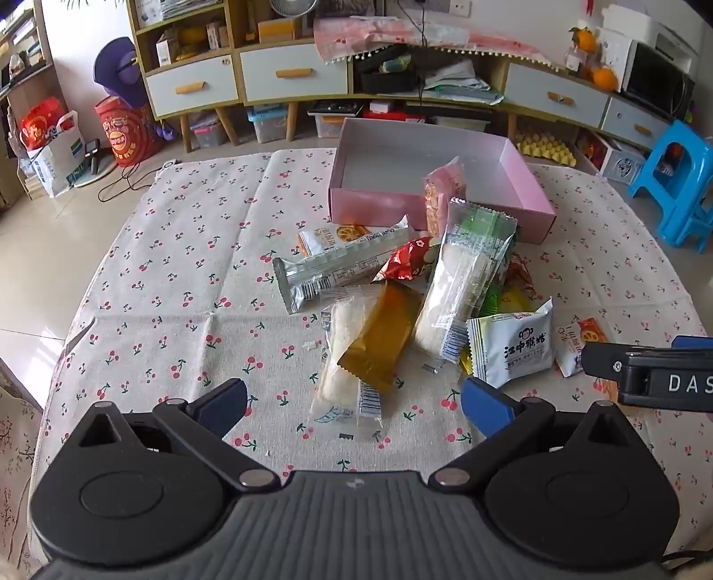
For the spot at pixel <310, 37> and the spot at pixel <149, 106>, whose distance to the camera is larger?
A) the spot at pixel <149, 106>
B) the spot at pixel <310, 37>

A) the spot at pixel <149, 106>

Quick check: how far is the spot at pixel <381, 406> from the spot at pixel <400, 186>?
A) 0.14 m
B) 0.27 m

B) 0.27 m

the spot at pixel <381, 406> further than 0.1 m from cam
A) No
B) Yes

B) Yes

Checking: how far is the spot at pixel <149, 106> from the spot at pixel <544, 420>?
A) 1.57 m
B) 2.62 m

A) 1.57 m

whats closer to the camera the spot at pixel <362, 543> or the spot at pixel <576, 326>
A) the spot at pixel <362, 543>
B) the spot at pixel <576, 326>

A) the spot at pixel <362, 543>

